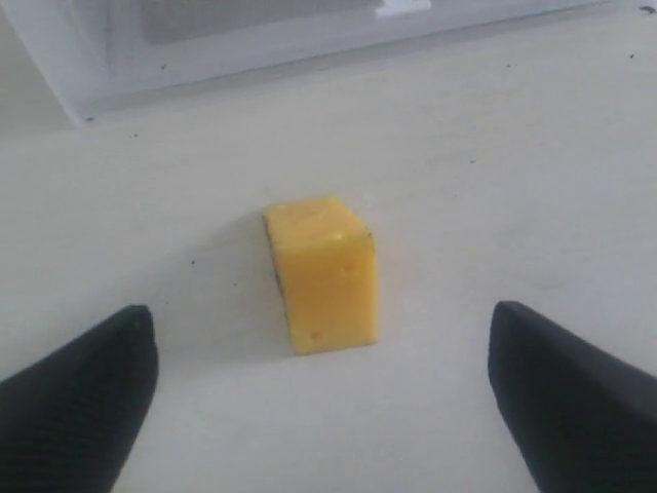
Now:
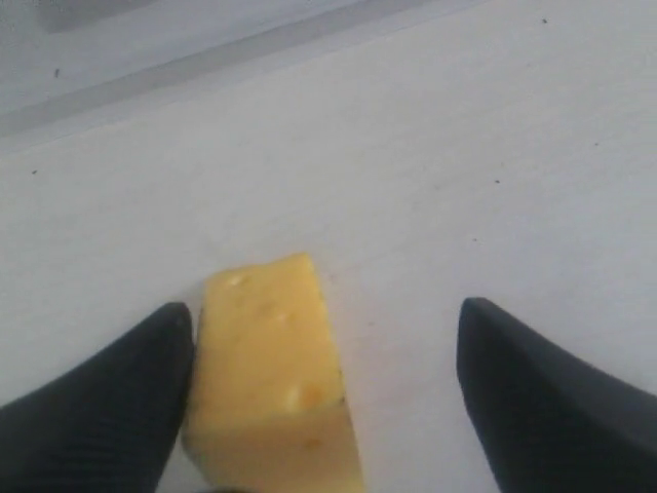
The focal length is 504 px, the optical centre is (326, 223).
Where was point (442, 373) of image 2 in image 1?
[427, 273]
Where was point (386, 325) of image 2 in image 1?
[389, 243]
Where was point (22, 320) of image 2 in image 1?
[123, 230]
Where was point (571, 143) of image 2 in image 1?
[522, 138]
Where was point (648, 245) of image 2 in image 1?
[571, 202]
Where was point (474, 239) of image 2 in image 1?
[453, 194]
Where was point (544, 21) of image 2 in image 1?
[507, 61]
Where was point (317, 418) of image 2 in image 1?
[354, 245]
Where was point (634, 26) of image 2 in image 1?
[570, 68]
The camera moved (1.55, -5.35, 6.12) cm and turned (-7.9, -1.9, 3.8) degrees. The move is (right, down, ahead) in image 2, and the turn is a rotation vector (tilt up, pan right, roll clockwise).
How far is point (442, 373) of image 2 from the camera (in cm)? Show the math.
Same point in image 1: (427, 273)
Lens distortion: small
Without the rotation = (427, 273) rotated by (7.9, 1.9, -3.8) degrees = (445, 196)
Parallax in y = 196 - 373 = -177 px
Pixels from centre = 196 - 223 = -27 px
Depth = (focal length * move down - pixels from centre * move ahead) / parallax = (504 * (-5.35) - (-27) * 6.12) / (-177) = (-2696.4 - (-165.24)) / (-177) = -2531.16 / (-177) = 14.3 cm
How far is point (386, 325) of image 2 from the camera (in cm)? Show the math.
Same point in image 1: (389, 243)
Lens distortion: small
Without the rotation = (389, 243) rotated by (7.9, 1.9, -3.8) degrees = (405, 168)
Parallax in y = 168 - 325 = -157 px
Pixels from centre = 168 - 223 = -55 px
Depth = (focal length * move down - pixels from centre * move ahead) / parallax = (504 * (-5.35) - (-55) * 6.12) / (-157) = (-2696.4 - (-336.6)) / (-157) = -2359.8 / (-157) = 15.0 cm
